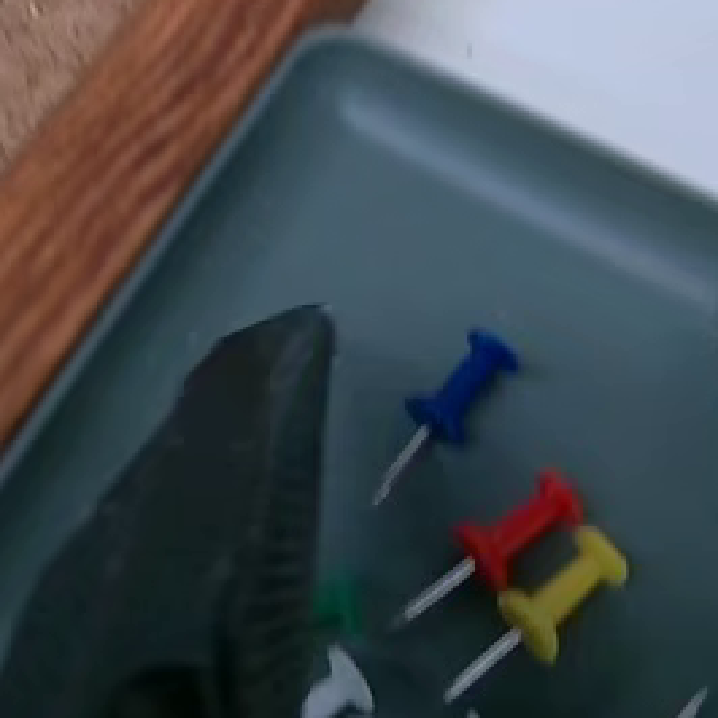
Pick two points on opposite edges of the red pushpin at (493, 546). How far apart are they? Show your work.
Actual size ≈ 2.4 cm
Opposite edges: (402, 625), (568, 483)
Apparent size = √((568 - 402)² + (625 - 483)²) = 218 px
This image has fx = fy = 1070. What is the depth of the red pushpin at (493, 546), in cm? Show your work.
Depth = focal length × actual size / apparent size = 1070 × 2.4 / 218 = 11.8 cm
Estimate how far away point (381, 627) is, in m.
0.113
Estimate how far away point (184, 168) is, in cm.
12.1
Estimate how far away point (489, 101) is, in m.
0.139
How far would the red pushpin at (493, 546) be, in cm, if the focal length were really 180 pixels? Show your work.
Depth = focal length × actual size / apparent size = 180 × 2.4 / 218 = 2.0 cm
